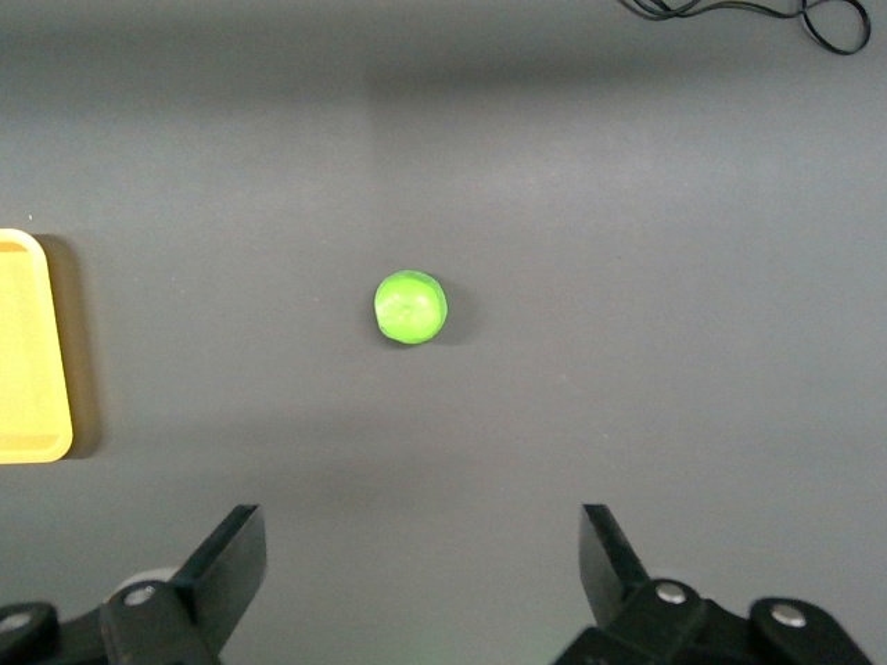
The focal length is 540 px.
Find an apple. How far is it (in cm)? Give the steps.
Location: (410, 305)
Edges: (374, 307), (448, 307)
Apparent span = 448 - 374 = 74 px
True span ≈ 7.5 cm
Depth = focal length * true span / apparent span = 540 * 7.5 / 74 = 54.7 cm
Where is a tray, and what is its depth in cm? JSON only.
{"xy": [27, 348], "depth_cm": 61.7}
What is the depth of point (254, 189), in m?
0.582
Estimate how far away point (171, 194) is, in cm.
58.6
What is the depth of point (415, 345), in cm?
60.4
